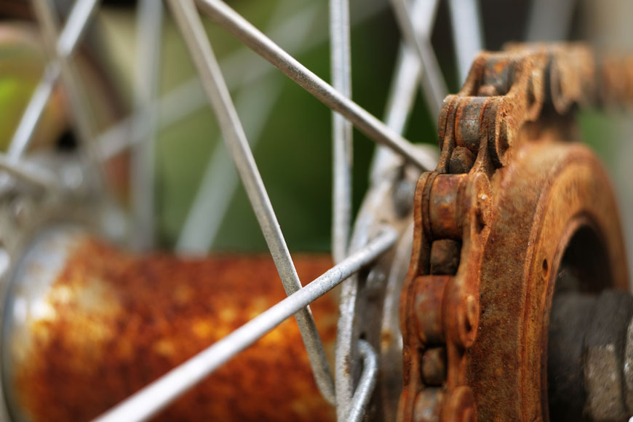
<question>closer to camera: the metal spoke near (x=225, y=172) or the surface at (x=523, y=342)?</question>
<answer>The surface at (x=523, y=342) is nearer.</answer>
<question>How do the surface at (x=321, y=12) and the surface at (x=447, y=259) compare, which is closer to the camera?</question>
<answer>The surface at (x=447, y=259) is nearer the lens.</answer>
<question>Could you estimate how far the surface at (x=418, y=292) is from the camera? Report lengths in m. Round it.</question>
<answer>It's about 0.09 m away.</answer>
